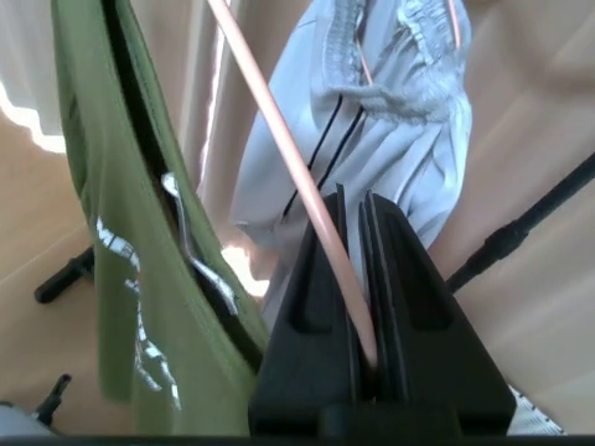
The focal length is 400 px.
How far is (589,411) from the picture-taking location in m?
0.834

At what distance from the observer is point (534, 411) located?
859mm

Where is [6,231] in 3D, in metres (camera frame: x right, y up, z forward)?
(-0.761, -0.021, 1.095)

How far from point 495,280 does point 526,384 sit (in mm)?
329

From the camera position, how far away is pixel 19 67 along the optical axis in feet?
3.523

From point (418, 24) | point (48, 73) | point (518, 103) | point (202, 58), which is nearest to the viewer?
point (418, 24)

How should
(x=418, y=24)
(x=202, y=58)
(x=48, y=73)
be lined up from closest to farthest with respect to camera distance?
1. (x=418, y=24)
2. (x=202, y=58)
3. (x=48, y=73)

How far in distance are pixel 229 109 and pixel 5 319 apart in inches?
29.15

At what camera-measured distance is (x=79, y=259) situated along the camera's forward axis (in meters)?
1.085

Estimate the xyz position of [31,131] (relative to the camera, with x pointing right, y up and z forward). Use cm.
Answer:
(-80.2, 27.6, 125.9)

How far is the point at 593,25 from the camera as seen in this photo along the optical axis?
460mm

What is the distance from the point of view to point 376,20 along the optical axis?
0.420 meters

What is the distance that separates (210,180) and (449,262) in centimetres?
63.4

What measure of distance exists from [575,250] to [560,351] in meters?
0.331

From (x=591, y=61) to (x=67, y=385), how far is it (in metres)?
1.173

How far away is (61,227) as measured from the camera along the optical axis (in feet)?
3.725

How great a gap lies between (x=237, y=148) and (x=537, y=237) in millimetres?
651

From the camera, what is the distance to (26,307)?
39.86 inches

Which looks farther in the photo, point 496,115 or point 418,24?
point 496,115

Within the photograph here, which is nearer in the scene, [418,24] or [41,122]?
[418,24]

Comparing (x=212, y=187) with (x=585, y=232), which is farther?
(x=212, y=187)

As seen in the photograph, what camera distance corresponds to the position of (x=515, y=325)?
35.84 inches

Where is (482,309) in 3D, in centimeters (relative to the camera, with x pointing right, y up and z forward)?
(45.7, -21.2, 95.2)
